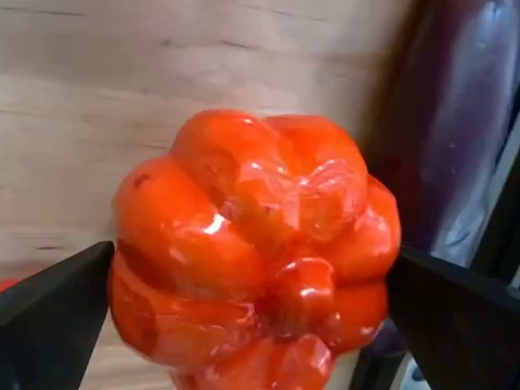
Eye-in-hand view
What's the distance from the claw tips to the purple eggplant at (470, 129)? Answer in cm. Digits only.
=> 8.2
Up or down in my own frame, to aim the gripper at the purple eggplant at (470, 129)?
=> up
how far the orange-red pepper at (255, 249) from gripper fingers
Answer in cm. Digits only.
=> 3.5
